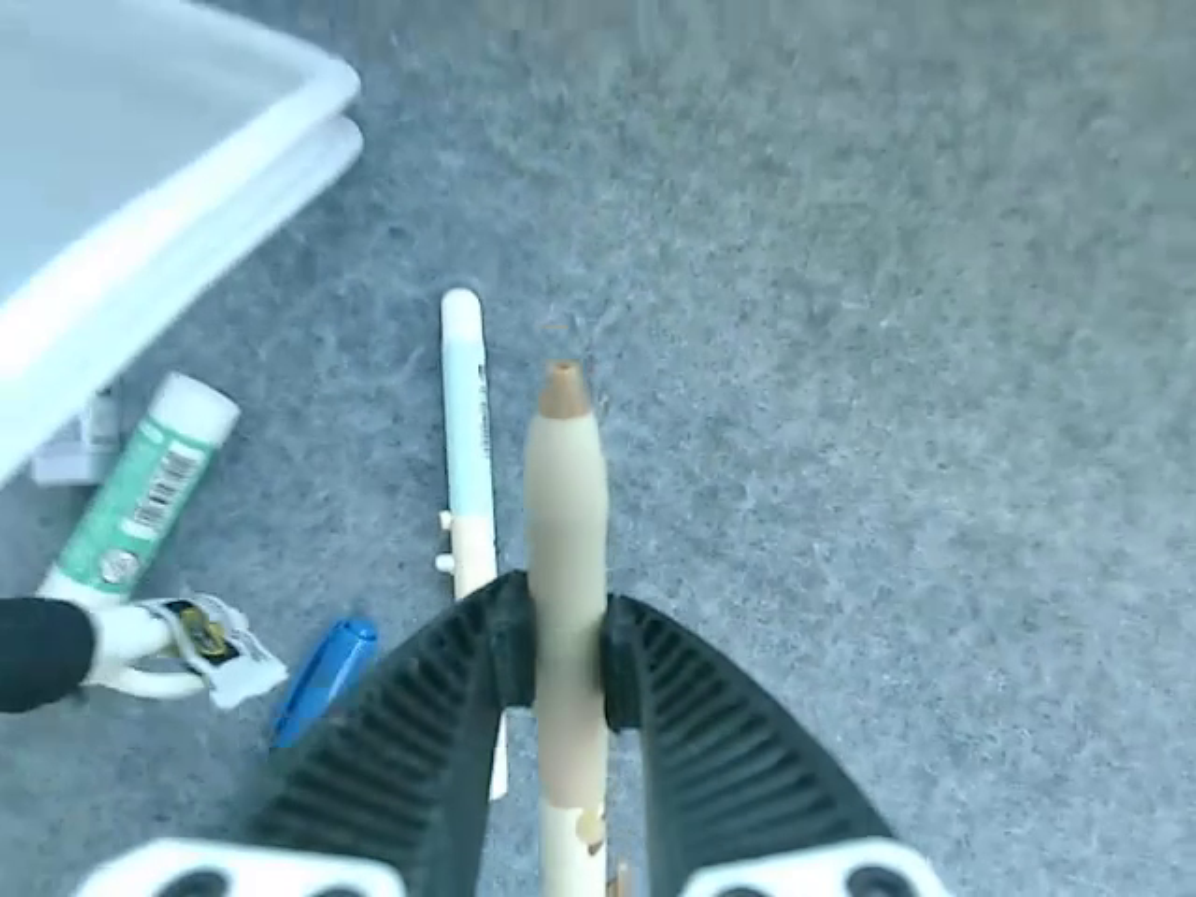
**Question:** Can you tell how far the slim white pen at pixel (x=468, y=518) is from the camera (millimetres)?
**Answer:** 244 millimetres from the camera.

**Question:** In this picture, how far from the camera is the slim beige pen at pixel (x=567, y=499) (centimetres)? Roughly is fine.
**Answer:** About 11 centimetres.

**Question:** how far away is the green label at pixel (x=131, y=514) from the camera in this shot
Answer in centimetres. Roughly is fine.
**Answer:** Depth: 23 centimetres.

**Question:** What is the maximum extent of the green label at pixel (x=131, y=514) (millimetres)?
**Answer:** close to 49 millimetres

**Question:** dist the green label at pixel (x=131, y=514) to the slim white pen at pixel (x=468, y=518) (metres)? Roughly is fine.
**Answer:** Roughly 0.09 metres.

